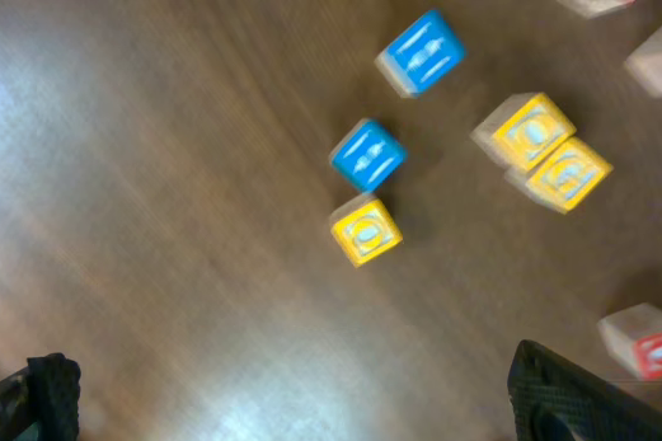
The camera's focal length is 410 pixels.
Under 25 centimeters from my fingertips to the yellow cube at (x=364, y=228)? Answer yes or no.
yes
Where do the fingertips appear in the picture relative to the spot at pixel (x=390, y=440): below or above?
above
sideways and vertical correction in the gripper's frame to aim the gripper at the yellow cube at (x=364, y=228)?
right: 5.0 centimeters and down: 3.6 centimeters
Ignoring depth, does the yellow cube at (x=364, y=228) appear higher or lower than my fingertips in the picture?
higher
